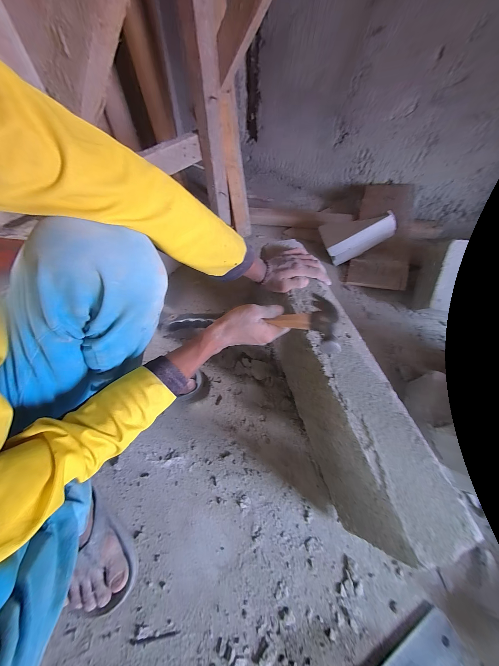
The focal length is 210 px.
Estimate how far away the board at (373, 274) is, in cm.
75.1
